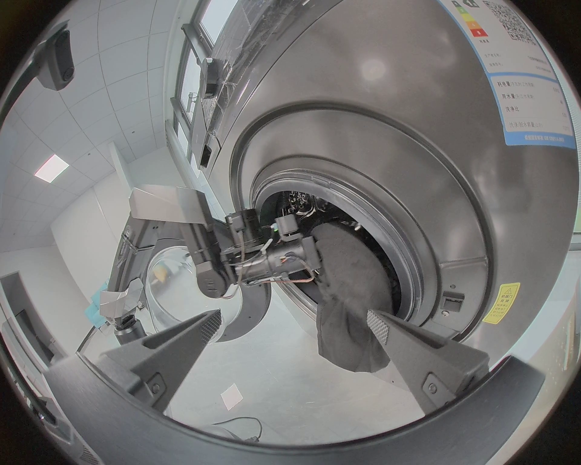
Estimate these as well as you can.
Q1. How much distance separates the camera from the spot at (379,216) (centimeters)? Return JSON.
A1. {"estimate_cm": 12.1}

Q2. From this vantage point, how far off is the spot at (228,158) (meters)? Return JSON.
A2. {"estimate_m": 0.244}

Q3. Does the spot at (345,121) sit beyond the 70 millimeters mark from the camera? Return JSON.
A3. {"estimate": true}

